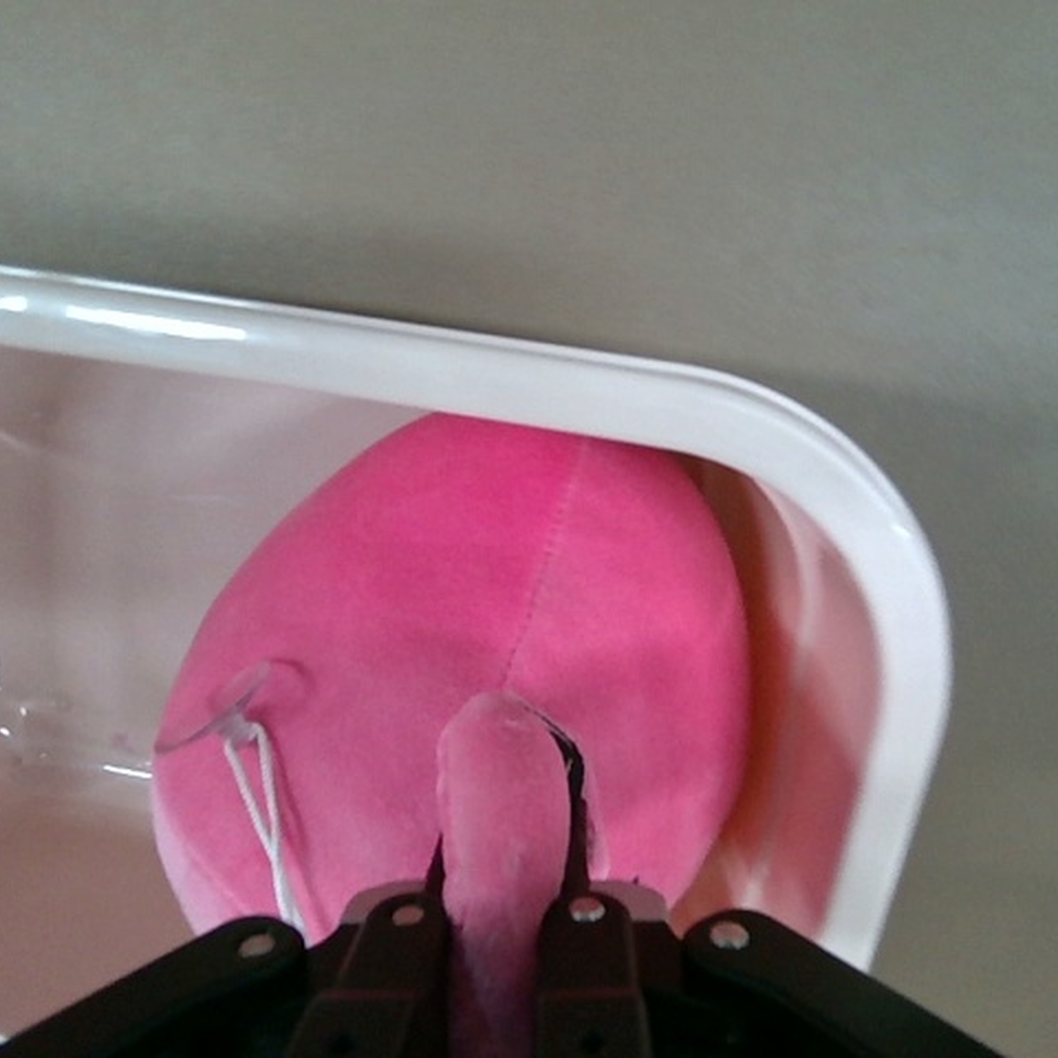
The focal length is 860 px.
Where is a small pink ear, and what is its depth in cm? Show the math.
Pixel: (503, 787)
Opposite edges: (446, 875), (560, 875)
Apparent size = 560 − 446 = 114 px
True size ≈ 1.5 cm
Distance from the camera = focal length × true size / apparent size = 860 × 1.5 / 114 = 11.3 cm
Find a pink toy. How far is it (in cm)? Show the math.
Pixel: (483, 574)
Opposite edges: (220, 597), (724, 821)
Apparent size = √((724 − 220)² + (821 − 597)²) = 552 px
True size ≈ 12.0 cm
Distance from the camera = focal length × true size / apparent size = 860 × 12.0 / 552 = 18.7 cm
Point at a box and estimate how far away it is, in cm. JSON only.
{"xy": [87, 446], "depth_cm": 30.1}
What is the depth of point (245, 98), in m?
0.264
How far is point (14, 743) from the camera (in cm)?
33.3
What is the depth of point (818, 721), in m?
0.186
